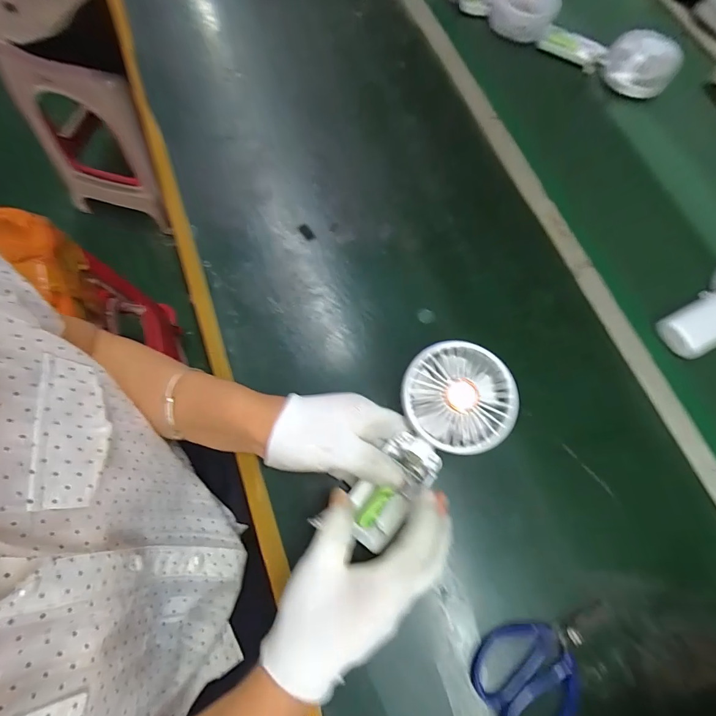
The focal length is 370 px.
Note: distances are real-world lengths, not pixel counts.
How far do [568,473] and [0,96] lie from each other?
166.0 centimetres

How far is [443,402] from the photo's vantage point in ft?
0.984

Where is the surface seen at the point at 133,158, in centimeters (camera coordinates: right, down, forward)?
(-57.9, -51.4, 96.4)

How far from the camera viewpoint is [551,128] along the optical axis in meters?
0.605

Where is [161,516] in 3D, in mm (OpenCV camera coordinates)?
(-171, 138, 325)

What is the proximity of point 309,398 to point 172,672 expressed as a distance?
0.910 ft

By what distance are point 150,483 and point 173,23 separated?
2.180 feet

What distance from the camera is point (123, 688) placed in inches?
9.88

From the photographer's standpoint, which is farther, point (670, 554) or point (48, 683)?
point (670, 554)

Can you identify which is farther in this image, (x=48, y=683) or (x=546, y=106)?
(x=546, y=106)

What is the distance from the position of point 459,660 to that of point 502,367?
0.244m

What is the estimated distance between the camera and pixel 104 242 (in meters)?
1.263

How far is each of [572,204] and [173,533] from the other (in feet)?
2.584

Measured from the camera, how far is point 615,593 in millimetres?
323

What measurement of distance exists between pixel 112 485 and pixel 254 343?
174 millimetres

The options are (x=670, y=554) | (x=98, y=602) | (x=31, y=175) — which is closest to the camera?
(x=98, y=602)

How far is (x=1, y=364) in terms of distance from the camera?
0.686ft

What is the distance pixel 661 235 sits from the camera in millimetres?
657

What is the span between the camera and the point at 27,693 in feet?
0.609

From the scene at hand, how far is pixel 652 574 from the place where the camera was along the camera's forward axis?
1.069ft

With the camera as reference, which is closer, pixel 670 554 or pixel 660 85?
pixel 670 554

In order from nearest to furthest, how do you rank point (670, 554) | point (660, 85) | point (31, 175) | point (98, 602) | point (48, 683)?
point (48, 683) < point (98, 602) < point (670, 554) < point (660, 85) < point (31, 175)

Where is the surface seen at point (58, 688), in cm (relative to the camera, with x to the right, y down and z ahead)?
(-15.8, 17.5, 19.8)
